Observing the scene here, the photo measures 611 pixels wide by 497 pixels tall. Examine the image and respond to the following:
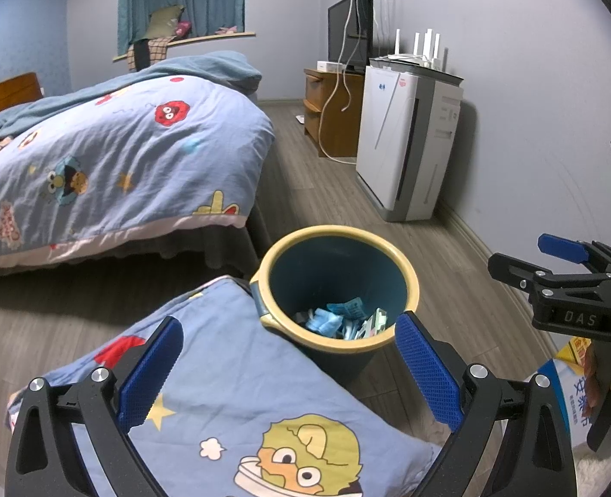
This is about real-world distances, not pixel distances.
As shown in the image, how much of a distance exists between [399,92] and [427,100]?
99 mm

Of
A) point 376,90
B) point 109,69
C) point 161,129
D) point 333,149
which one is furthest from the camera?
point 109,69

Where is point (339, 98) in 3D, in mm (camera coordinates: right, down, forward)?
(187, -781, 1225)

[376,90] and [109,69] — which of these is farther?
[109,69]

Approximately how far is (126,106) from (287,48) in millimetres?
2599

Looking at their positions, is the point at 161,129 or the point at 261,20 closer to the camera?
the point at 161,129

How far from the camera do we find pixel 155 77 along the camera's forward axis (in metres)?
0.523

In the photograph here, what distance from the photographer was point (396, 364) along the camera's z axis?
0.564m

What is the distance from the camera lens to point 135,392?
0.209ft

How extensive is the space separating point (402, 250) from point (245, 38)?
271.5cm

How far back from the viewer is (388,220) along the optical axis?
0.999 metres

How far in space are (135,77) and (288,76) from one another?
2.427 m

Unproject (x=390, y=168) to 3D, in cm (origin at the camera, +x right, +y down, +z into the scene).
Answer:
(31.3, -28.9, 90.3)

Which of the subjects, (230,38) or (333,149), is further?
(230,38)

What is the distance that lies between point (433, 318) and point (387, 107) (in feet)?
2.372

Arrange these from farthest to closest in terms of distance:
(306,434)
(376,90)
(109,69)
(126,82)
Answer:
1. (109,69)
2. (376,90)
3. (126,82)
4. (306,434)

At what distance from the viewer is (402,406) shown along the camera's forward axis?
48.3 cm

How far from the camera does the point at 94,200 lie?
44.5 cm

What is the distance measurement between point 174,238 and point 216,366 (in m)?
0.351

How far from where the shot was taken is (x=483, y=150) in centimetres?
73.3

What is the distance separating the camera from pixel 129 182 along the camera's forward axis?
44.1cm

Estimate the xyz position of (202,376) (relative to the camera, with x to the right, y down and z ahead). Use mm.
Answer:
(-134, 171, 303)

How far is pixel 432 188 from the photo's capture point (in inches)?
36.72
